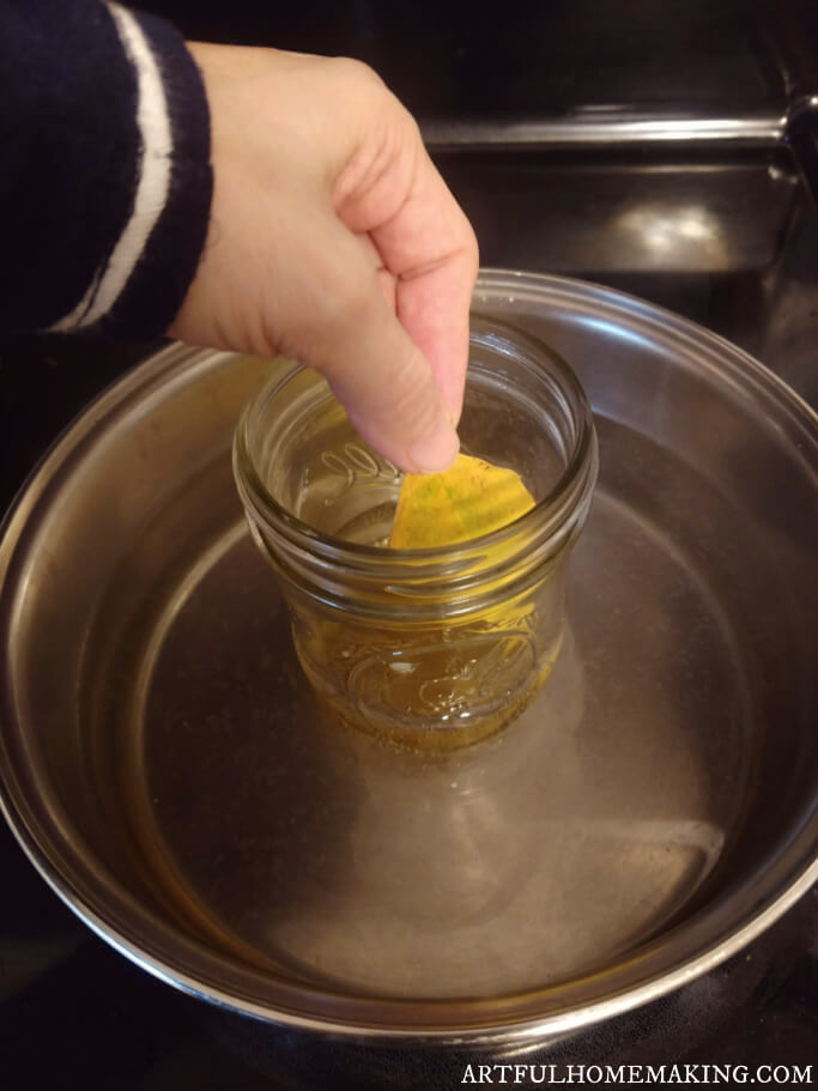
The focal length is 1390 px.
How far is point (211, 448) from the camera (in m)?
0.386
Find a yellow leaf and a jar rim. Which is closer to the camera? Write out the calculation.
Yellow leaf: at (456, 504), depth ≈ 32.6 cm
Jar rim: at (453, 551), depth ≈ 28.3 cm
Comparison: 28.3 < 32.6
Closer: jar rim
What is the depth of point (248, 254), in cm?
24.1
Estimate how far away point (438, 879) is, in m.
0.320
